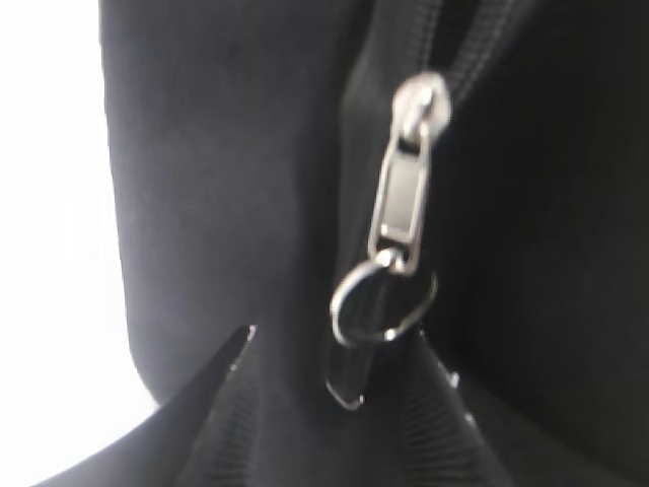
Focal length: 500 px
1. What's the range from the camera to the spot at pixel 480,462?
2.7 inches
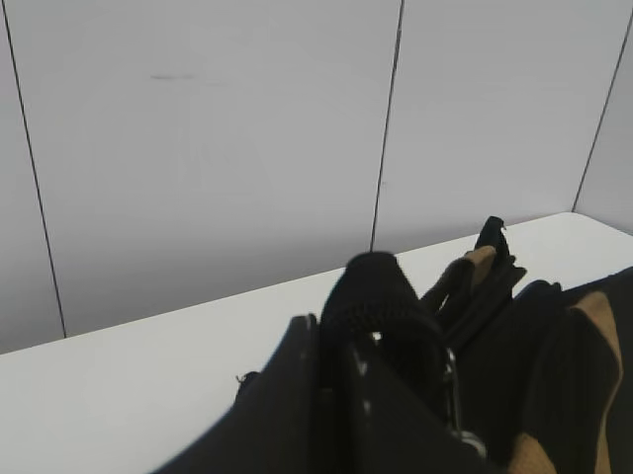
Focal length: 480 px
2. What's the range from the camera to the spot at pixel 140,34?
17.0 inches
